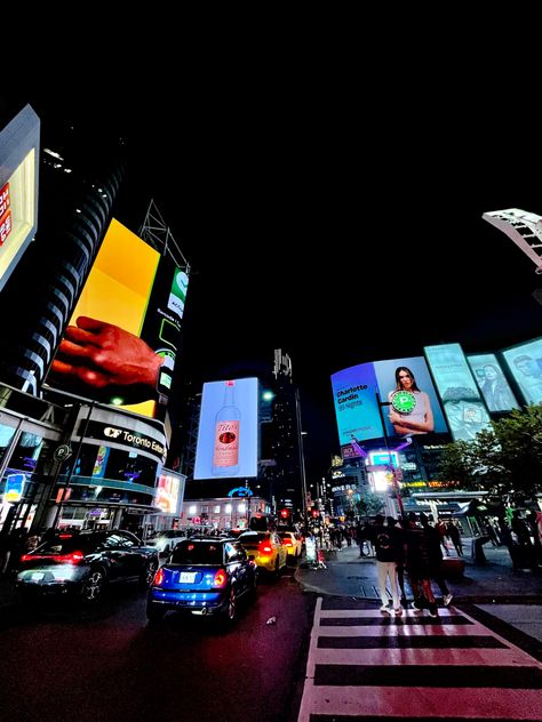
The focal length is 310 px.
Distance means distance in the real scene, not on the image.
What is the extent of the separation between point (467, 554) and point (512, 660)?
17.8 m

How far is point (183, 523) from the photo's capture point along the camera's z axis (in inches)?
2832

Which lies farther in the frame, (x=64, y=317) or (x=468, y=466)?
(x=64, y=317)

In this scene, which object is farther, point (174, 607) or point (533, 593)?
point (533, 593)

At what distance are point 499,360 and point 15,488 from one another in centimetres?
6815

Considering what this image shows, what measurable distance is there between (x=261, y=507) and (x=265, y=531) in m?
71.8

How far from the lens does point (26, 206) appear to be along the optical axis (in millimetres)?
8328

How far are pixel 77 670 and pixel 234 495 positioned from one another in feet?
246

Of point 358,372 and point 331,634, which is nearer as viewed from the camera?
point 331,634

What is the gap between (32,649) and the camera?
16.4 feet

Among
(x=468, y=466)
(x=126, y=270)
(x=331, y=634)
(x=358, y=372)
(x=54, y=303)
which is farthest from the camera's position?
(x=358, y=372)

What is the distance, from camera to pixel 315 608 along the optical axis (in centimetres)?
768

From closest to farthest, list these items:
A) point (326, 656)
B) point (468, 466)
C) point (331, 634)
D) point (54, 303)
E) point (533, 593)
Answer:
1. point (326, 656)
2. point (331, 634)
3. point (533, 593)
4. point (468, 466)
5. point (54, 303)

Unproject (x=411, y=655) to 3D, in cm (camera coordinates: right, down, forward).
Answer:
(209, 440, 459)

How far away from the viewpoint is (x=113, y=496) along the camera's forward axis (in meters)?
30.6

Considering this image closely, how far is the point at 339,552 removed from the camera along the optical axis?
76.0 ft

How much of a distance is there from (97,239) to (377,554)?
2388 inches

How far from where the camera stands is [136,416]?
115 ft

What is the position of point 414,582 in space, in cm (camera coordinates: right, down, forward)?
(335, 517, 718)

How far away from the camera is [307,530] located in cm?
3631

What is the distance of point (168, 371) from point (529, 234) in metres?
33.5

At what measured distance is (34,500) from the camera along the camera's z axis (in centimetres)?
2544

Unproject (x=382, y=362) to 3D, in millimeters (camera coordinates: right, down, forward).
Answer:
(23633, 364, 65188)
